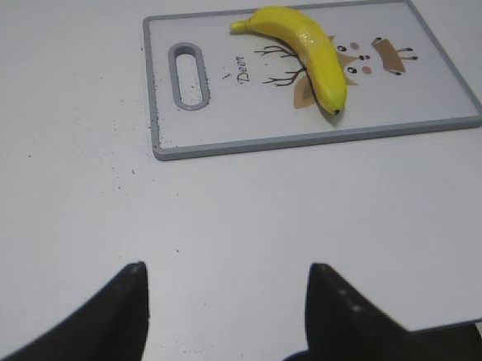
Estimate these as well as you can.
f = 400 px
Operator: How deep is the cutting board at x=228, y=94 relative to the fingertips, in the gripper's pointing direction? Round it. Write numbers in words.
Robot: Thirty-six centimetres.
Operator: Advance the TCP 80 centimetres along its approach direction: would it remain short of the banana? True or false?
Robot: False.
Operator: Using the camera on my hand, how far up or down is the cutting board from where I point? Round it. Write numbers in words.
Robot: Up one centimetre.
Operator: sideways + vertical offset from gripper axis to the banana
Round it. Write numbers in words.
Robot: Right seven centimetres / up eight centimetres.
